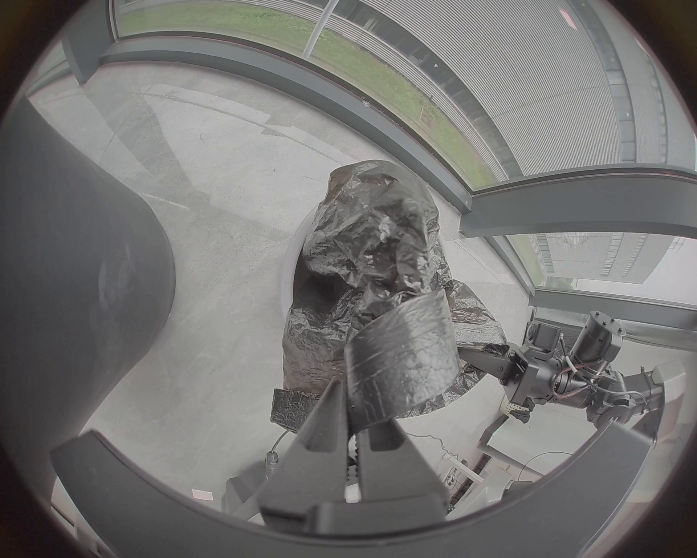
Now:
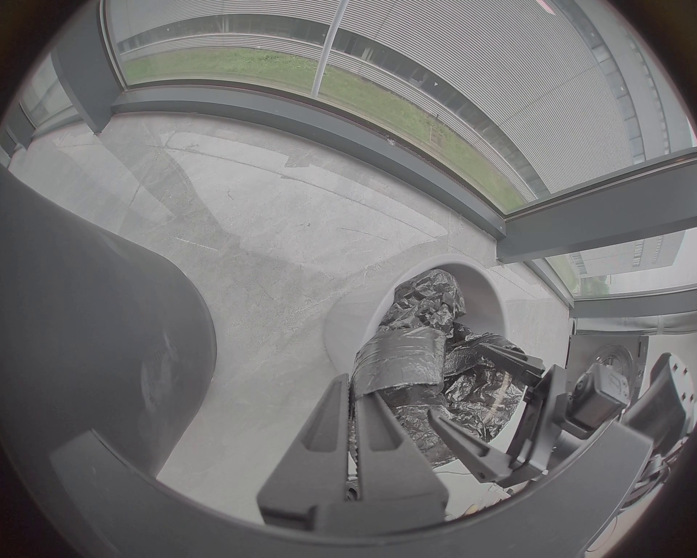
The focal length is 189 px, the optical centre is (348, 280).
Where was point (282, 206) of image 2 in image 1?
[250, 151]
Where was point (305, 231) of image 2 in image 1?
[270, 176]
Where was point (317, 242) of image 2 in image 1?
[280, 187]
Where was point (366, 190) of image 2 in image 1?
[334, 145]
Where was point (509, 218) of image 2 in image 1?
[477, 194]
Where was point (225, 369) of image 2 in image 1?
[183, 305]
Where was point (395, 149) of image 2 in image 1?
[368, 111]
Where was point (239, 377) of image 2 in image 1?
[195, 314]
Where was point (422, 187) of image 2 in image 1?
[391, 150]
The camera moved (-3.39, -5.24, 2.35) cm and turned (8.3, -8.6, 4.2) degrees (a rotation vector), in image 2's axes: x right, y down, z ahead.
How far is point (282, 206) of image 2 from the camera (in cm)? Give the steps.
In image 1: (250, 151)
Lens distortion: too large to triangulate
Depth ≈ 34.7 cm
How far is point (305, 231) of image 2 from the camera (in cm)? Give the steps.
In image 1: (270, 176)
Lens distortion: too large to triangulate
Depth ≈ 36.0 cm
